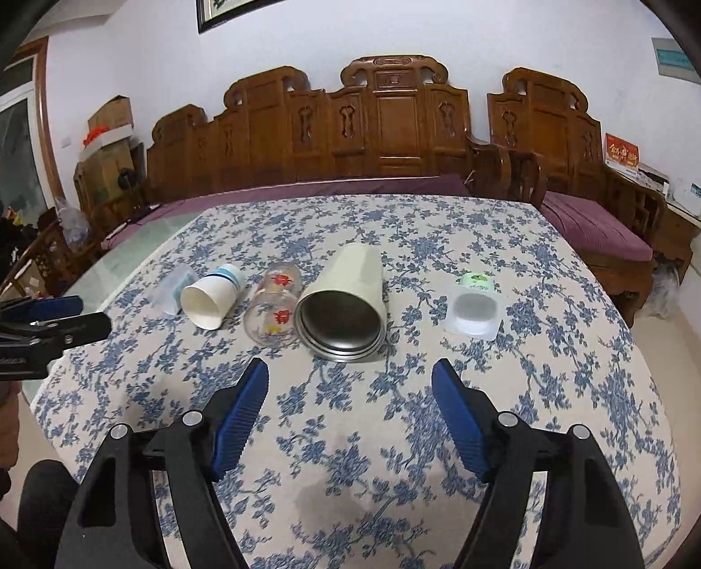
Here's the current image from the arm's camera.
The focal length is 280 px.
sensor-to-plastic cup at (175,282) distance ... 36.9 cm
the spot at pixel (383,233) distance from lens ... 51.6 cm
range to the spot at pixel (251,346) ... 31.4 cm
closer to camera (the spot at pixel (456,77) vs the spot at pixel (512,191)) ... the spot at pixel (512,191)
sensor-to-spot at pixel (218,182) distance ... 146.3 cm
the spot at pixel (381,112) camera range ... 114.9 cm
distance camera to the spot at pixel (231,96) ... 122.2 cm
